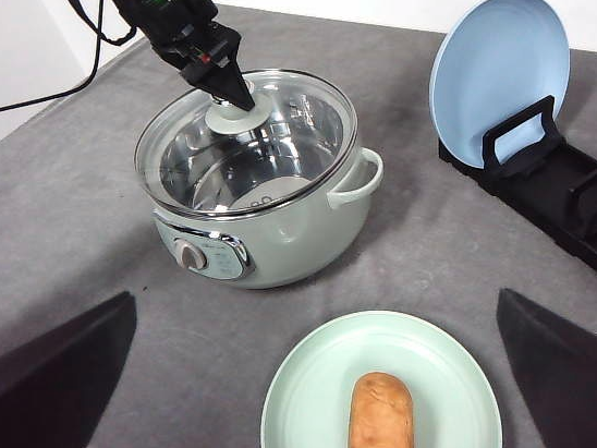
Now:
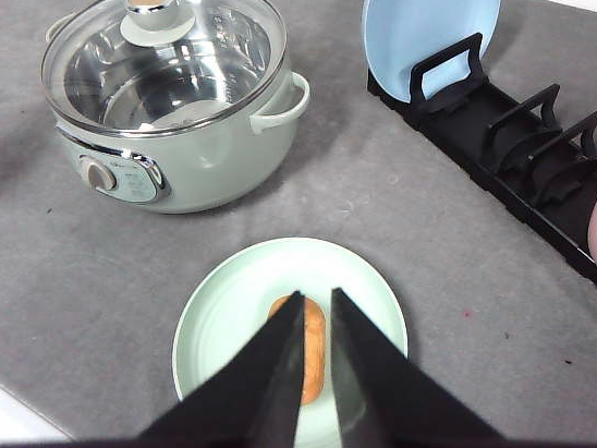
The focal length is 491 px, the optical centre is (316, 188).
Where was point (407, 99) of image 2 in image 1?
[481, 165]
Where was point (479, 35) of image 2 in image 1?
[551, 98]
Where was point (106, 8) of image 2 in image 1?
[193, 102]
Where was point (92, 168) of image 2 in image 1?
[185, 249]
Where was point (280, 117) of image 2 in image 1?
[356, 192]
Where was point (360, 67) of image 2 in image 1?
[429, 135]
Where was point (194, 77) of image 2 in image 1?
[272, 157]
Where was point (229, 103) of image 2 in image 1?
[306, 179]
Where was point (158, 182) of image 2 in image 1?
[244, 260]
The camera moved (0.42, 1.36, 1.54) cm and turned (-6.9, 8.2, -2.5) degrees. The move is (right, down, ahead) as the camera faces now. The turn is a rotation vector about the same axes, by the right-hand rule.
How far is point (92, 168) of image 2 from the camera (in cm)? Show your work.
In image 1: (185, 249)
Lens distortion: small
Corrected for the turn = (185, 249) rotated by (6.9, -8.2, 2.5) degrees = (106, 183)
Shift in y = 183 - 168 = 15 px
Pixels from centre = 183 - 188 = -5 px
Depth = (focal length * move down - pixels from centre * move ahead) / shift = (491 * 1.36 - (-5) * 1.54) / 15 = (667.76 - (-7.7)) / 15 = 675.46 / 15 = 45.0 cm
